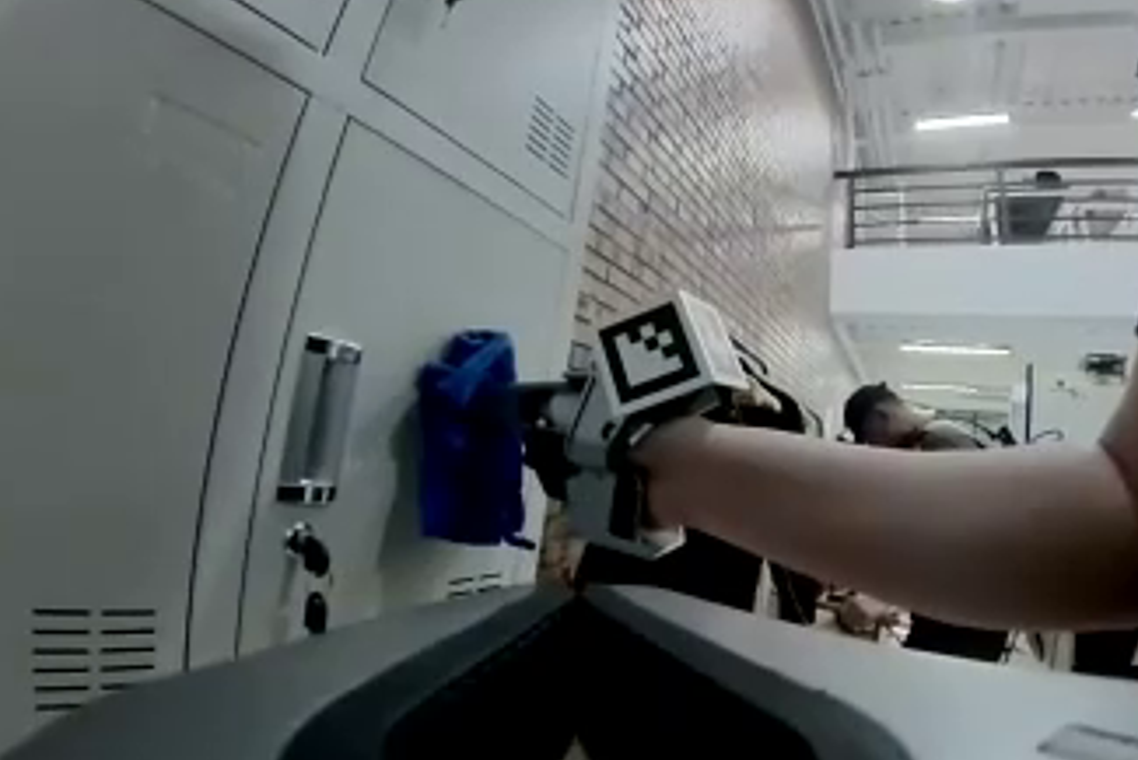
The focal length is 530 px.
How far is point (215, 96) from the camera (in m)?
0.25
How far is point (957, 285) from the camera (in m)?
3.83
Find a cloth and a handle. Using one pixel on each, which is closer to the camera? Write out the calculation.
Cloth: at (470, 436), depth ≈ 38.5 cm
Handle: at (316, 422), depth ≈ 31.3 cm
Comparison: 31.3 < 38.5
Closer: handle
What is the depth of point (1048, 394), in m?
3.21
